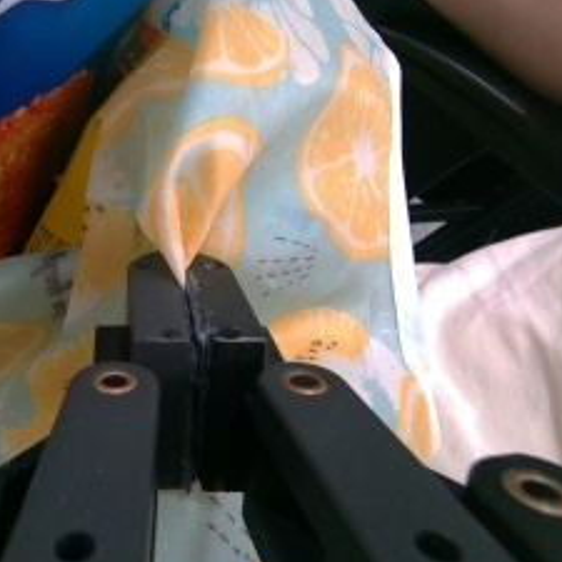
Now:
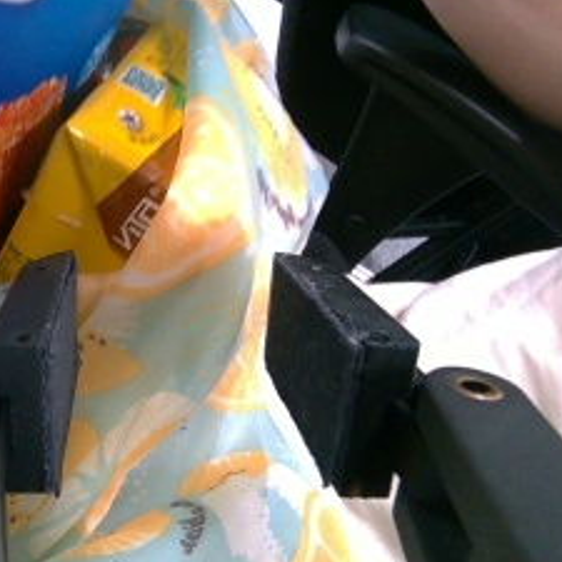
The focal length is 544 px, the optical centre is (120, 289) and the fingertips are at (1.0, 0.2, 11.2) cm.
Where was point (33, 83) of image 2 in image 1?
[66, 76]
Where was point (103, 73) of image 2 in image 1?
[128, 66]
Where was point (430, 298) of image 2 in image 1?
[439, 279]
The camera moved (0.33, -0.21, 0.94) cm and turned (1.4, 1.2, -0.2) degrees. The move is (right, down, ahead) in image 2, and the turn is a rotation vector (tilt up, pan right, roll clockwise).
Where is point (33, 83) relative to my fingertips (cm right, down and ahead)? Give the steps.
Same point in image 1: (66, 76)
Lens distortion: small
With the camera's turn undone = (66, 76) rotated by (-1.4, -1.2, 0.2) degrees = (56, 91)
Shift in x = 56 − 33 = 23 px
Pixels from centre = 56 − 120 = -64 px
Depth = (focal length × move right − pixels from centre × move ahead) / shift = (544 × 0.33 − (-64) × 0.94) / 23 = (179.52 − (-60.16)) / 23 = 239.68 / 23 = 10.4 cm
Right of the camera = (x − centre x) × depth / focal length = (33 − 120) × 10.4 / 544 = -1.7 cm
Down from the camera = (y − centre y) × depth / focal length = (83 − 289) × 10.4 / 544 = -3.9 cm
From the fingertips = (right, down, depth) − fingertips = (-1.7, -3.9, 10.4) − (1.0, 0.2, 11.2) = (-2.7, -4.1, -0.8) cm
If I closed now, would that point be between the fingertips? no
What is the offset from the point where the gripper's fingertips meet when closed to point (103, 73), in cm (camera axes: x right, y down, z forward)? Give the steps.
Same point in image 1: (128, 66)
Lens distortion: small
With the camera's turn undone = (128, 66) rotated by (-1.4, -1.2, 0.2) degrees = (117, 81)
Shift in x = 117 − 103 = 14 px
Pixels from centre = 117 − 120 = -3 px
Depth = (focal length × move right − pixels from centre × move ahead) / shift = (544 × 0.33 − (-3) × 0.94) / 14 = (179.52 − (-2.82)) / 14 = 182.34 / 14 = 13.0 cm
Right of the camera = (x − centre x) × depth / focal length = (103 − 120) × 13.0 / 544 = -0.4 cm
Down from the camera = (y − centre y) × depth / focal length = (73 − 289) × 13.0 / 544 = -5.2 cm
From the fingertips = (right, down, depth) − fingertips = (-0.4, -5.2, 13.0) − (1.0, 0.2, 11.2) = (-1.4, -5.4, 1.8) cm
If I closed now, would that point be between the fingertips? no
